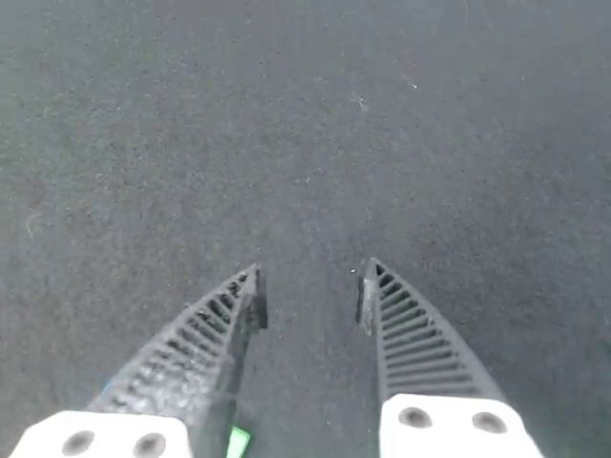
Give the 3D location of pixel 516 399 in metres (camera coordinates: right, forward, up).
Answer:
(0.079, 0.159, -0.064)

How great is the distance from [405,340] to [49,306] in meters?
0.159

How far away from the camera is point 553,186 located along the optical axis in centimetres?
18.4

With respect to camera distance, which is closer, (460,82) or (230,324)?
(230,324)

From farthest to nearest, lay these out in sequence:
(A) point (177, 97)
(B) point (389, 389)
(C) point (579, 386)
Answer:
(A) point (177, 97) → (C) point (579, 386) → (B) point (389, 389)

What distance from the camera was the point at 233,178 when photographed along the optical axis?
0.199 metres

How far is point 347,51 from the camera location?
0.217 meters

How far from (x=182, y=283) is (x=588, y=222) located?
0.557 feet

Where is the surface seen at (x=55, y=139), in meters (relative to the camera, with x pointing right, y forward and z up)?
(-0.121, 0.216, 0.041)

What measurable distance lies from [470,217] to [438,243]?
18 millimetres

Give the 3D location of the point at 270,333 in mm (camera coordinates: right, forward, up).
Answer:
(-12, 175, -45)

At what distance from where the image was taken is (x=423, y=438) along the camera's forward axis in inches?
2.91

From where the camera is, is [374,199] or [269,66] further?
[269,66]

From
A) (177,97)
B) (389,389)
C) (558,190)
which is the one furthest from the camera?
(177,97)

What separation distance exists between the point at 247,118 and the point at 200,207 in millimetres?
50

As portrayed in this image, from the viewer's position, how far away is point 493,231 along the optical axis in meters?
0.180

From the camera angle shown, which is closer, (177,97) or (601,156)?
(601,156)

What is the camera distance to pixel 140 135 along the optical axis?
0.696 ft

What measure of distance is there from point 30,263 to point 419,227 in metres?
0.172

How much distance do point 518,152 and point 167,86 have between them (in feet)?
0.557

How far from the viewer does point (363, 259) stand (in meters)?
0.181

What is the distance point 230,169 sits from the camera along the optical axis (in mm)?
201

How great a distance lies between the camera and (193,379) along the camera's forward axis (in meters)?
0.090
